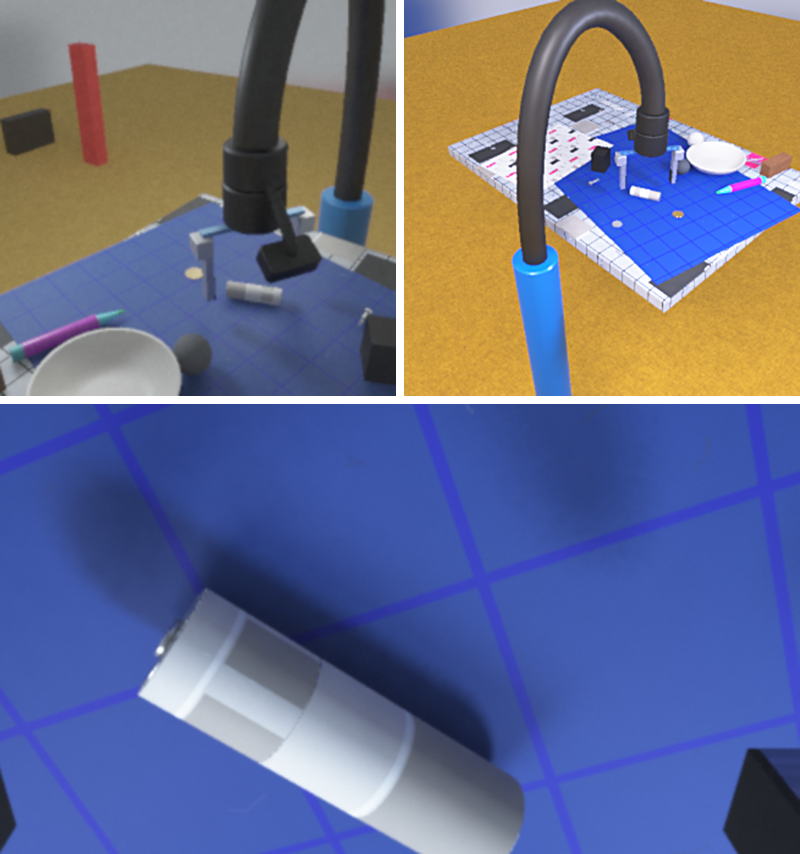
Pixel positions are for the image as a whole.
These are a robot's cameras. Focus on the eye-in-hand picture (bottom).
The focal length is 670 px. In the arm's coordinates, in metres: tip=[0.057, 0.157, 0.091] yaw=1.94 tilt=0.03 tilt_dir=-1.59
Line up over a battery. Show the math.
Battery: at (335, 737)
Going straight down, the gripper lands at: (370, 719)
Gap right in the image ≈ -0.006 m
Gap up in the image ≈ -0.001 m
Image right, in the arm's axes = (cos(yaw), sin(yaw)) = (cos(1.94), sin(1.94)) = (-0.361, 0.933)
Image up, in the arm's axes = (-sin(yaw), cos(yaw)) = (-0.933, -0.361)
Move = gap right × image right + gap up × image up = -0.006 × (-0.361, 0.933) + (-0.001) × (-0.933, -0.361) = (0.003, -0.005) m
New position = tip + move = (0.057, 0.157) + (0.003, -0.005) = (0.060, 0.152) m
Length of the move = √(0.003² + (-0.005)²) = 0.006 m
Lined up before the move (within 0.02 m)? 0.006 < 0.02, so yes
